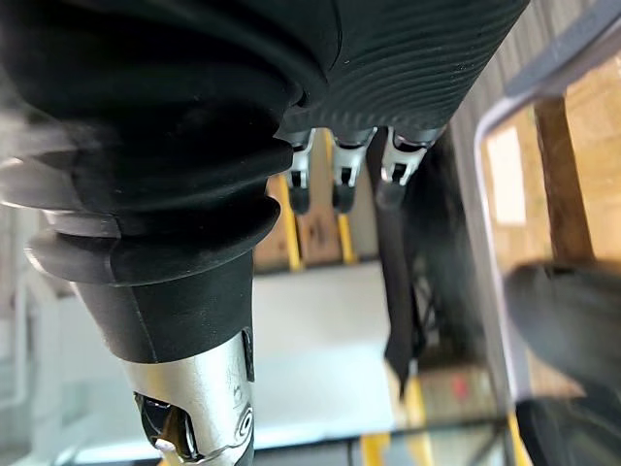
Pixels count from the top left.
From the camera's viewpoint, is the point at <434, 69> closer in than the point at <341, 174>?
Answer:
yes
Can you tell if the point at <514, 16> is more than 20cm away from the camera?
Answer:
no
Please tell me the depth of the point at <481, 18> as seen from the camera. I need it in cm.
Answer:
around 6.2cm
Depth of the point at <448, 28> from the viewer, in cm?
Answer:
around 6.2cm
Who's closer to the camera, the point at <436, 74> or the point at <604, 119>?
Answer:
the point at <436, 74>
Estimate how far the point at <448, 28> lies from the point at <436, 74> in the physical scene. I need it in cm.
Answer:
around 1.4cm
